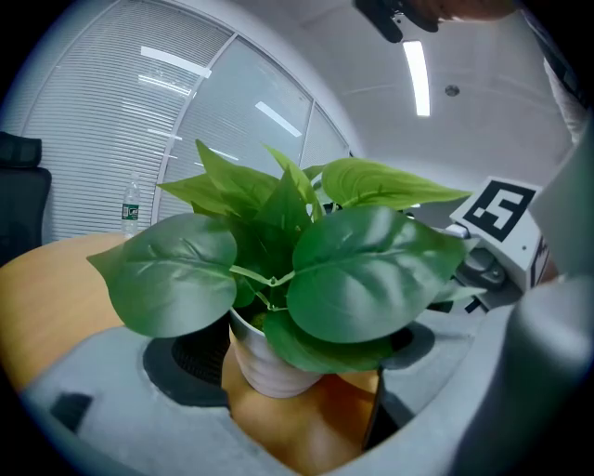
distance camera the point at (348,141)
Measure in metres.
2.09 meters
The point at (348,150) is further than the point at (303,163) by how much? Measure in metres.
0.74 meters
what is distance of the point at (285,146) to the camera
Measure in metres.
1.17 meters
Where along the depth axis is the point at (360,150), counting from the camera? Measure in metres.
2.56 meters
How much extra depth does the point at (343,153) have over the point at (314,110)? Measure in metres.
0.70 meters
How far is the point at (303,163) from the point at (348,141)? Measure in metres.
1.36 meters
